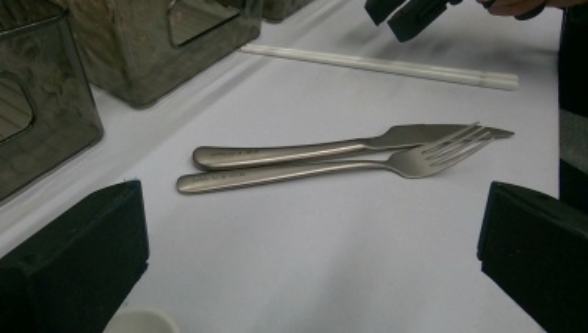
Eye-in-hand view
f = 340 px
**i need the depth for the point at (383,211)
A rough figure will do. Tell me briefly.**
About 199 millimeters.

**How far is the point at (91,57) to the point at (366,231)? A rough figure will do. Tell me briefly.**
Just about 205 millimeters.

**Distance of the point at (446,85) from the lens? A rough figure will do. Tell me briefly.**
About 305 millimeters.

